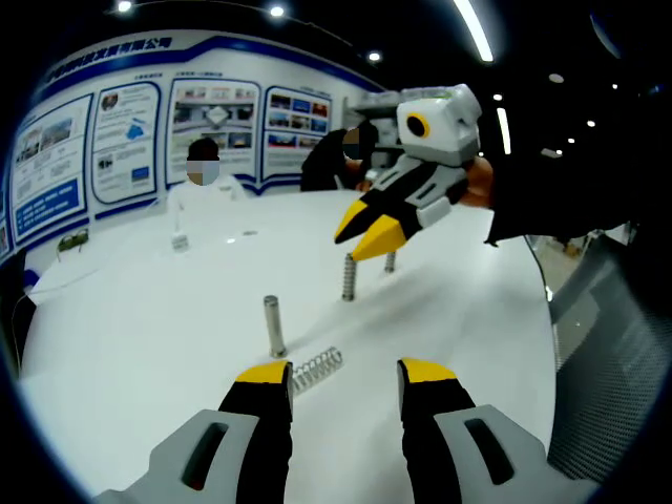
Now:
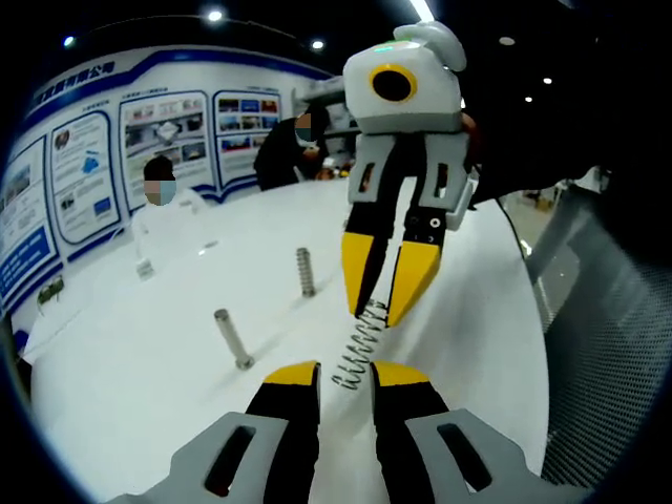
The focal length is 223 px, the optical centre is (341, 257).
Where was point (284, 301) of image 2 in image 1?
[323, 300]
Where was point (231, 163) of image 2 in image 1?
[275, 158]
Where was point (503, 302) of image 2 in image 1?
[523, 335]
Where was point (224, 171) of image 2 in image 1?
[266, 165]
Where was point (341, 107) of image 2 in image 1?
[390, 123]
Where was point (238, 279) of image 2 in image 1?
[278, 271]
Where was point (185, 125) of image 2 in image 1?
[235, 113]
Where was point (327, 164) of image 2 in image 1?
[369, 176]
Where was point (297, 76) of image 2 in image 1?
[351, 84]
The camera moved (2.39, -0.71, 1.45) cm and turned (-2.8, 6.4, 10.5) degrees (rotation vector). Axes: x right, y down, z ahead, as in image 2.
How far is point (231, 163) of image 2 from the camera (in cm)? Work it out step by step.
Same point in image 1: (275, 158)
Lens distortion: too large to triangulate
Estimated depth ≈ 199.3 cm
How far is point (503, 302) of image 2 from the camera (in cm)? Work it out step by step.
Same point in image 1: (523, 335)
Lens distortion: too large to triangulate
Estimated depth ≈ 20.6 cm
